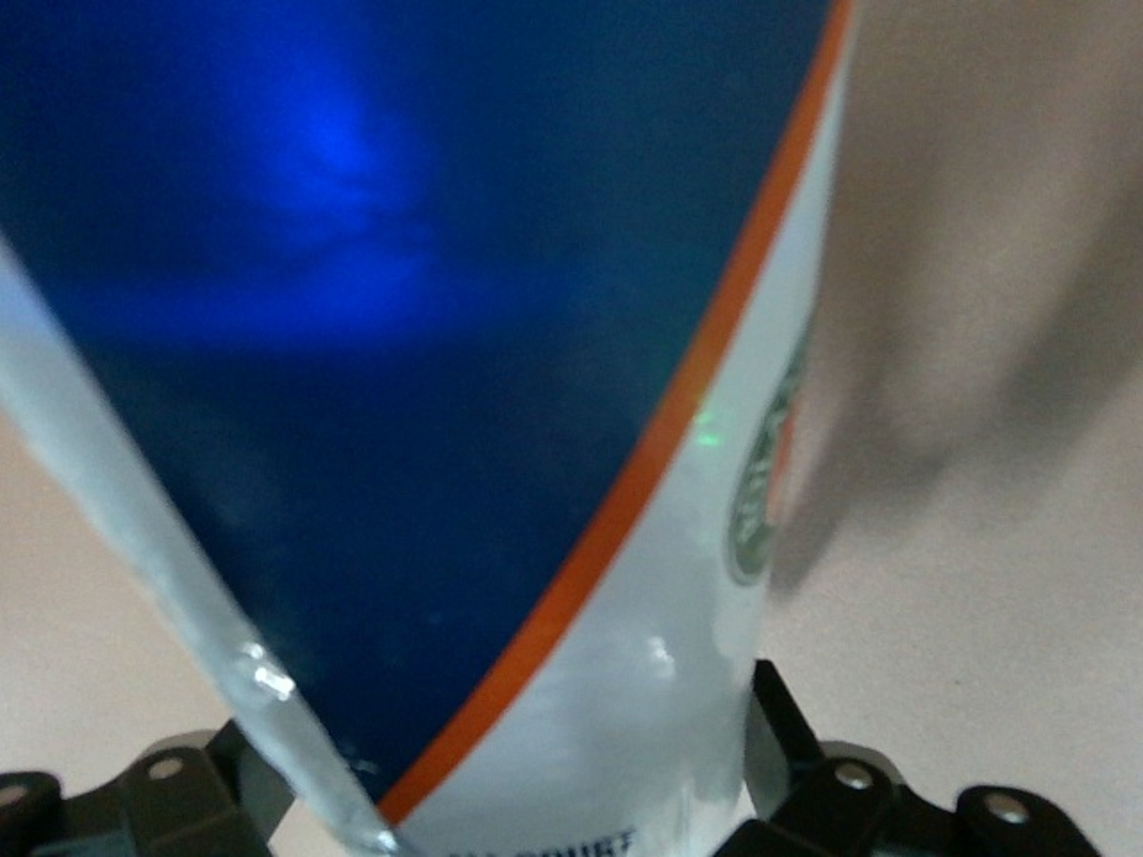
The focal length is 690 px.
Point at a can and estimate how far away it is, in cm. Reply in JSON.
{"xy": [536, 357], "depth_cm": 9.0}
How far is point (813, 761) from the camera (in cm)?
11.4
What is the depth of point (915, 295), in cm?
10.3
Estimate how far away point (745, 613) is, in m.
0.14
